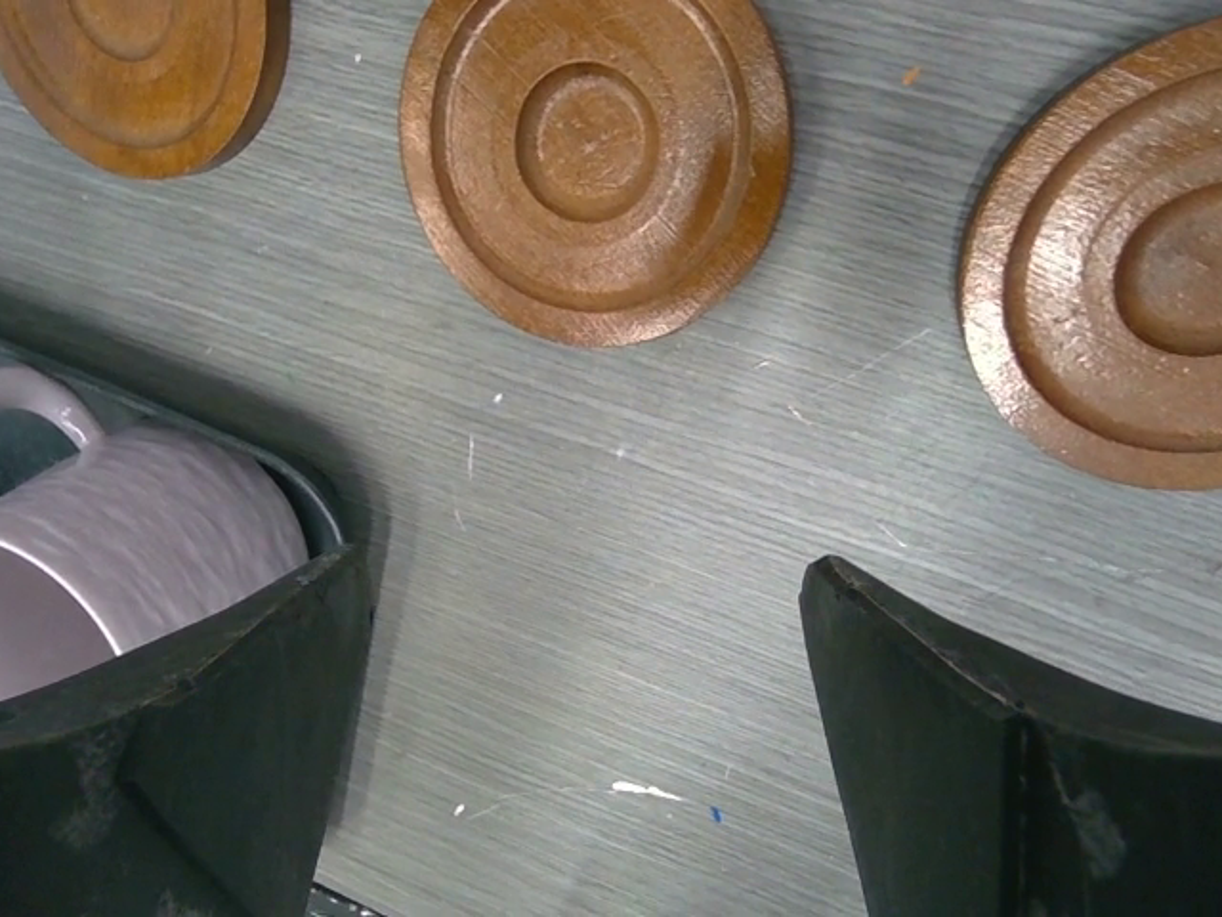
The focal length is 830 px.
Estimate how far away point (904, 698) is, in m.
0.099
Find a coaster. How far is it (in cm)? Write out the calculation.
Location: (596, 113)
Endpoints: (405, 173), (787, 173)
Size in pixels = 787 - 405 = 382 px
Actual size ≈ 10.7 cm
Depth = focal length · actual size / size in pixels = 830 · 10.7 / 382 = 23.2 cm
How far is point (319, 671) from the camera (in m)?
0.121
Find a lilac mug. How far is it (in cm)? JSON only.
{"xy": [147, 533], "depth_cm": 26.2}
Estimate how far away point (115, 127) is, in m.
0.260
